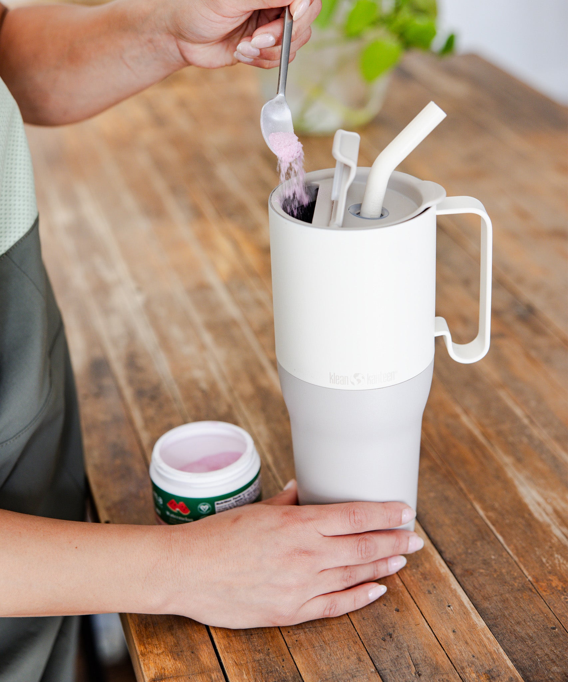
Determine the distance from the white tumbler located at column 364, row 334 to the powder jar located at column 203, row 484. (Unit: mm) 160 mm
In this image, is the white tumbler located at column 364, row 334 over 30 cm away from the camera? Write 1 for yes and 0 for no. 1
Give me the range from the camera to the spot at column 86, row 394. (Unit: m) 0.949 m
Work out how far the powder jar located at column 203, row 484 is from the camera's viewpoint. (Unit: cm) 72.7 cm
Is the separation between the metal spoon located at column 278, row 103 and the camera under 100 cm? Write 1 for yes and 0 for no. 1
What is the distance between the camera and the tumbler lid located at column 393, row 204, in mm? 677 mm
